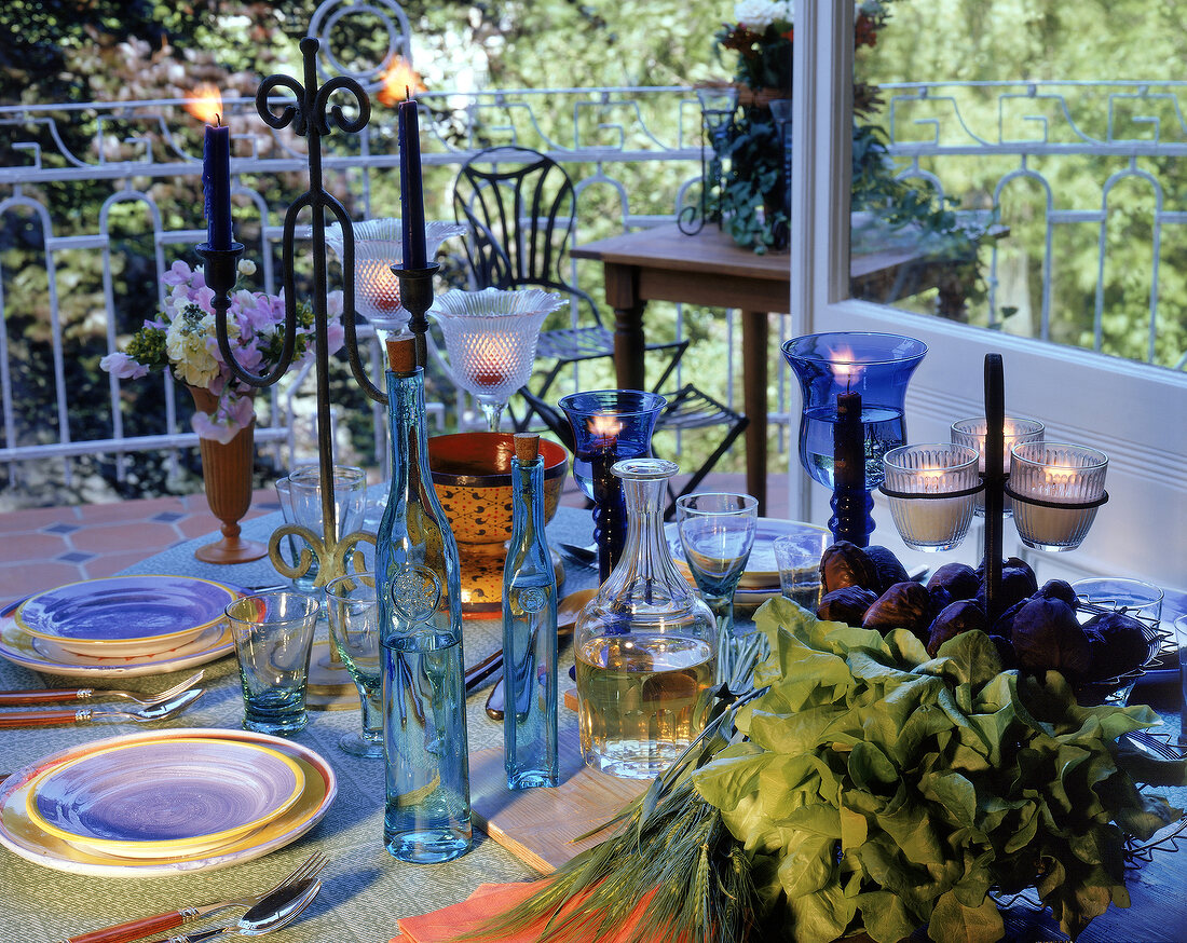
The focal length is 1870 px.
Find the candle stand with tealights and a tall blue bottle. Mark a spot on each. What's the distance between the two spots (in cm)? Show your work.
Candle stand with tealights: at (1033, 493), depth ~ 147.2 cm
Tall blue bottle: at (422, 641), depth ~ 135.6 cm
Offset across the image ~ 48.3 cm
Depth offset = 147.2 - 135.6 = 11.6 cm
Straight-line distance = sqrt(offset across the image**2 + depth offset**2) = sqrt(48.3**2 + 11.6**2) = 49.7 cm
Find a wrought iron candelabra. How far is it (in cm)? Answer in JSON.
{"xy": [321, 203], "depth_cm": 163.1}
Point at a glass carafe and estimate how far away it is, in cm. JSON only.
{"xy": [642, 645], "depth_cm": 143.6}
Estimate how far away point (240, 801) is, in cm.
142.7
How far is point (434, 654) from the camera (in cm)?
135.3
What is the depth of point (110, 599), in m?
1.829
